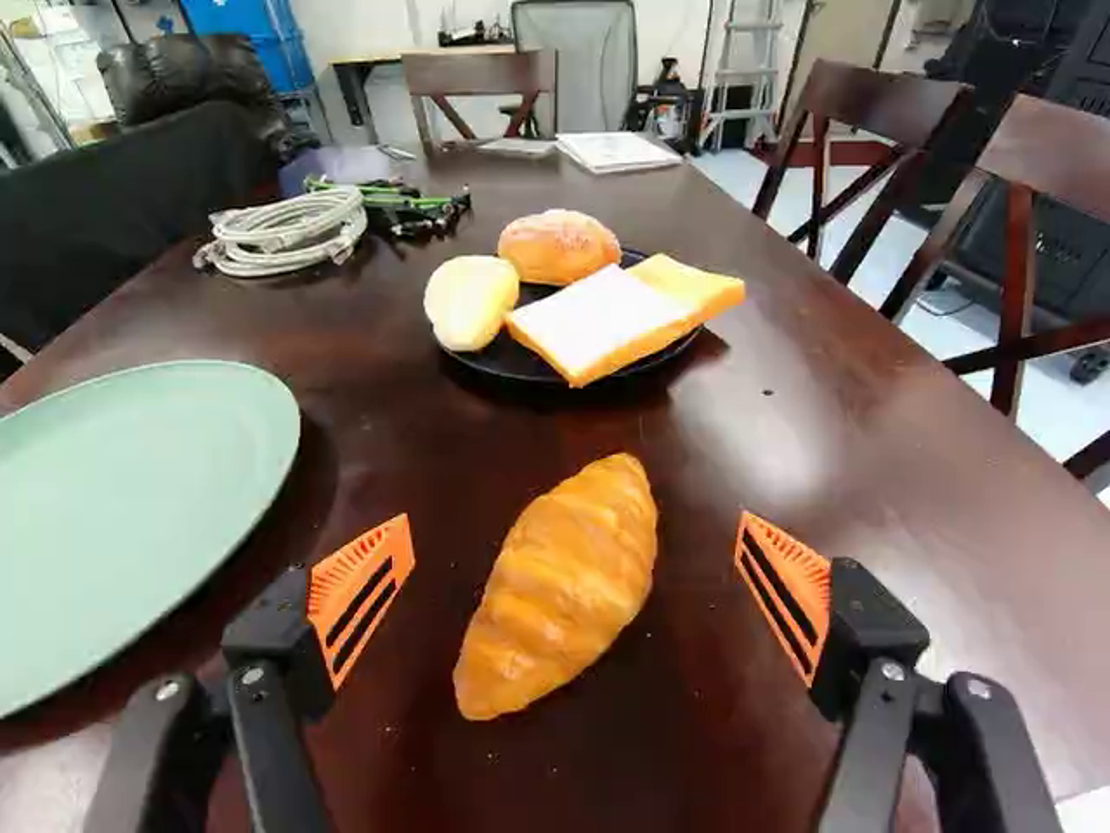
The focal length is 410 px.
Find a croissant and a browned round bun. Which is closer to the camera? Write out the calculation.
Croissant: at (568, 582), depth ~ 16.6 cm
Browned round bun: at (557, 247), depth ~ 36.9 cm
Comparison: 16.6 < 36.9
Answer: croissant
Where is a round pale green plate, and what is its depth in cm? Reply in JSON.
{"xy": [141, 472], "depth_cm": 25.5}
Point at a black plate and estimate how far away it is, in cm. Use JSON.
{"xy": [507, 360], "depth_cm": 32.7}
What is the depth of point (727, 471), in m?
0.26
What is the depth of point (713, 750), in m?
0.16
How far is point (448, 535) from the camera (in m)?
0.23
